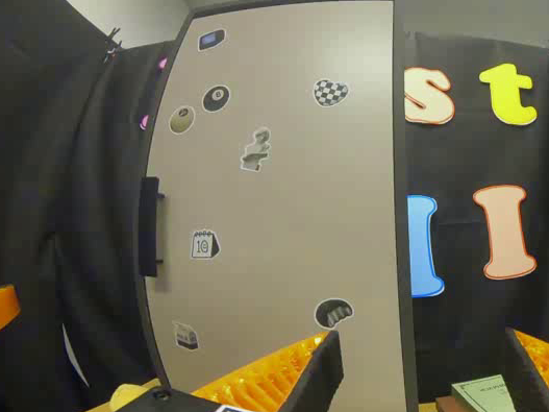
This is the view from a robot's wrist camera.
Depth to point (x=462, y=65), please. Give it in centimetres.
I'd say 91.3 centimetres.
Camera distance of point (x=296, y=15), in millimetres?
Estimated at 462 millimetres.
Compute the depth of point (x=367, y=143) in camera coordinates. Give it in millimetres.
The depth is 392 millimetres.
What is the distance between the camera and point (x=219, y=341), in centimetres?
It's about 42.7 centimetres away.
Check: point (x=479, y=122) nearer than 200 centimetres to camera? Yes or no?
yes
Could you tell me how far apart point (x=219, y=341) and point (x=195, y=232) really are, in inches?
Looks like 6.6 inches.
